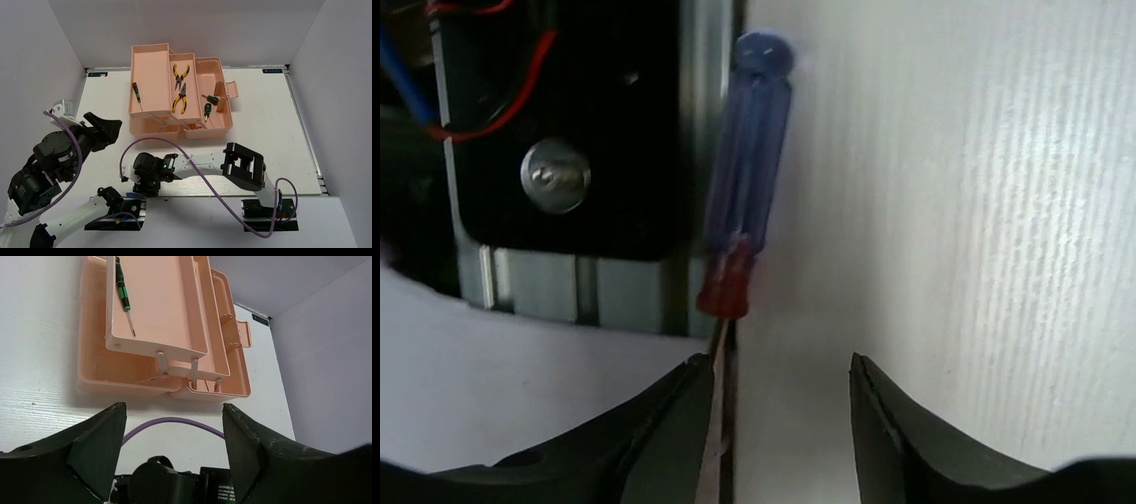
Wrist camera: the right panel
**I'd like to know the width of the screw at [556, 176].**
20 mm

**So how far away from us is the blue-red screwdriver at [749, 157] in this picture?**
136 mm

